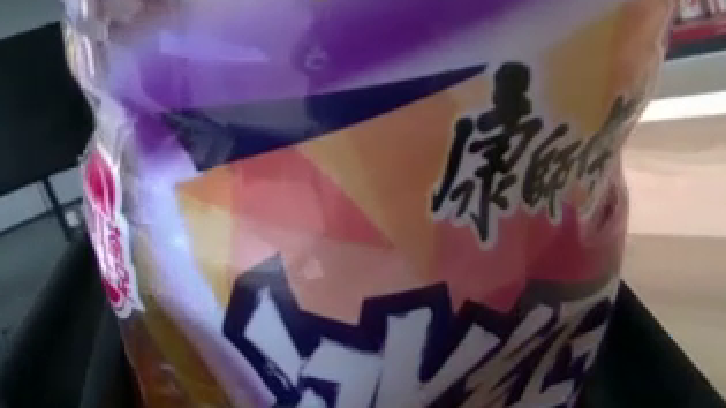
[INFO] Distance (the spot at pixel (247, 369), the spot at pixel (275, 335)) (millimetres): 6
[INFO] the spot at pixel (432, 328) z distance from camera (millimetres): 70
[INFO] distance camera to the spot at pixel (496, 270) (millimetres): 70
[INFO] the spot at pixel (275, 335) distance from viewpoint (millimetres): 69
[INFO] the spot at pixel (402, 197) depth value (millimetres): 64
